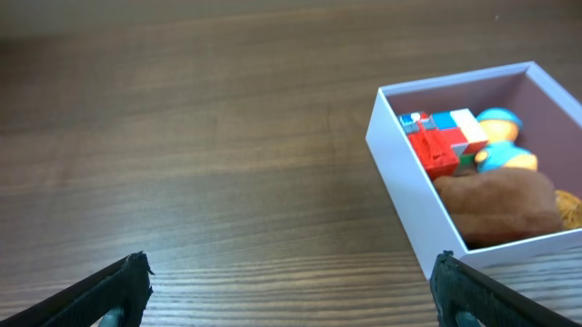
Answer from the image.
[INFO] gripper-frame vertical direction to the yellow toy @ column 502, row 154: Down.
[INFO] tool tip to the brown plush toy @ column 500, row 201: 246 mm.
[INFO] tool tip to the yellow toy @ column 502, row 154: 340 mm.
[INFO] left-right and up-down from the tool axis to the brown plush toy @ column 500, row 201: 185 mm to the right, 70 mm down.
